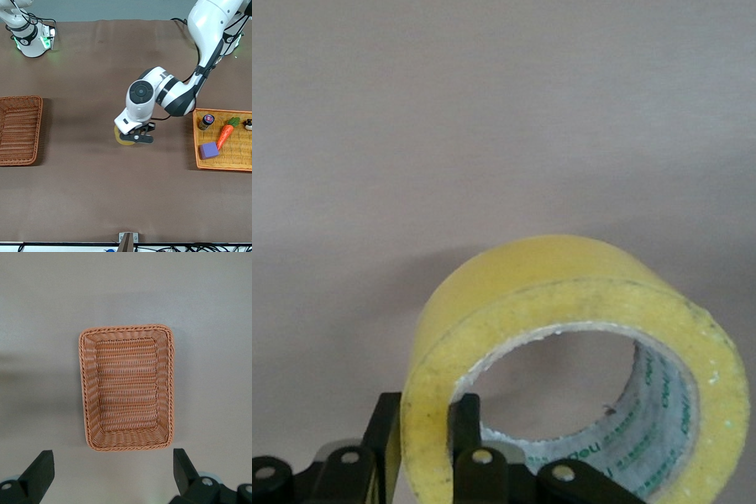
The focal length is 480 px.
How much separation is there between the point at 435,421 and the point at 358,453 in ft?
0.108

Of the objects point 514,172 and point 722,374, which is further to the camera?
point 514,172

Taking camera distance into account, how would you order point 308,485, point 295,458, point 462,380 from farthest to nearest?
point 295,458
point 462,380
point 308,485

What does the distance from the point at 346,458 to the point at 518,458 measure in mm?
47

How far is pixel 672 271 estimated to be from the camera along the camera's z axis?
0.275 meters

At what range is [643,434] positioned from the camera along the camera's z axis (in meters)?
0.186

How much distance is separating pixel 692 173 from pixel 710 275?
5.7 cm

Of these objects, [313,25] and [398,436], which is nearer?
[398,436]

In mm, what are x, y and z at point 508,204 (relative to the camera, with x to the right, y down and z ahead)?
(2, -26, 261)

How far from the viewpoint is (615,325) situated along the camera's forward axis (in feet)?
0.463

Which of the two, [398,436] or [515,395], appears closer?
[398,436]

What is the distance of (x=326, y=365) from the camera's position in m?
0.264

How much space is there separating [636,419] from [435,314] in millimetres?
94

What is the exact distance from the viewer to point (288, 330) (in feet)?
0.850

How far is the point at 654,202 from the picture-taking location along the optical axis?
0.882ft

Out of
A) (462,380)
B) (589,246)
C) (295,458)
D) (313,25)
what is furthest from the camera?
(295,458)

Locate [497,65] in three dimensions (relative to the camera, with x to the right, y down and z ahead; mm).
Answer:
(-4, -97, 251)

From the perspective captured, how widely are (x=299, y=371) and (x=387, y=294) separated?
69 mm

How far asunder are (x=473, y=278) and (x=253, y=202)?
0.516 ft

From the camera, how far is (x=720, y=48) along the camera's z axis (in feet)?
0.858

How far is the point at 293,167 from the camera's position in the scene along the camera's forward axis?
248 millimetres

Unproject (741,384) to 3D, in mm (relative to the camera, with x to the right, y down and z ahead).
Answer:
(71, 40, 150)

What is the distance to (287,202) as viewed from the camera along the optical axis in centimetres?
25.0
